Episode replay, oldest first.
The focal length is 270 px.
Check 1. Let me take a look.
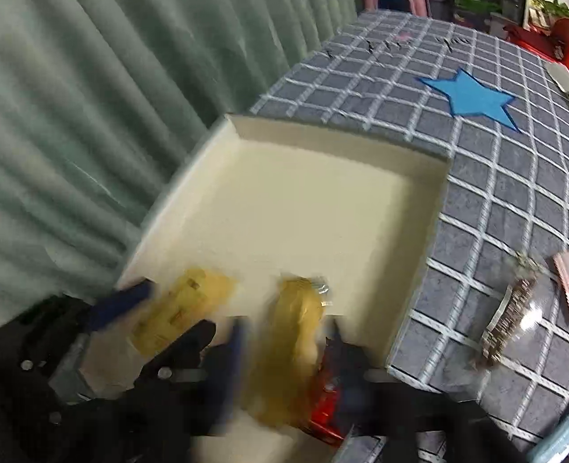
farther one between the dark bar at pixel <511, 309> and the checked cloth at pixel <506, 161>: The checked cloth
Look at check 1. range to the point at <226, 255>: 8 inches
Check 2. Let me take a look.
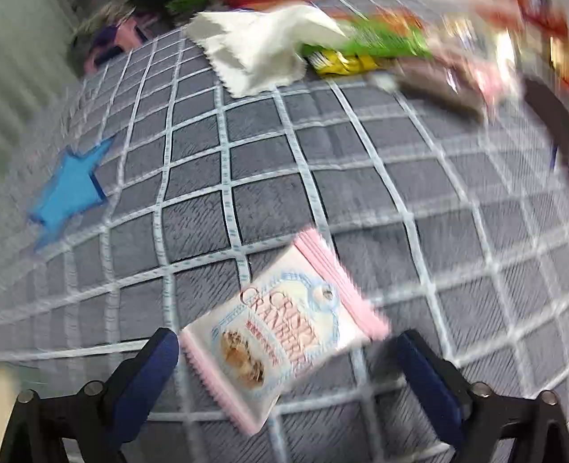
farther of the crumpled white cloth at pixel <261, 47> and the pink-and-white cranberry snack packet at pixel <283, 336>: The crumpled white cloth
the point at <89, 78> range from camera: 12 inches
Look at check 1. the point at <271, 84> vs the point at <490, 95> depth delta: 20 inches
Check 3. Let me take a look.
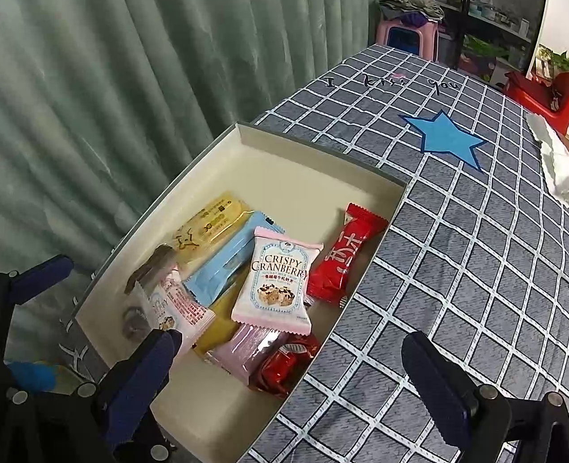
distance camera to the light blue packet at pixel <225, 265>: 8 inches
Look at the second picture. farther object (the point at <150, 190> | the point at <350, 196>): The point at <150, 190>
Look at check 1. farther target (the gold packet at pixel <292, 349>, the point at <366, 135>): The point at <366, 135>
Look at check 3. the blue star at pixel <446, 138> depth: 11 inches
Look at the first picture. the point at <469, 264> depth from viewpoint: 6 inches
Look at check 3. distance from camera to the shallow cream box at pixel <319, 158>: 10 inches
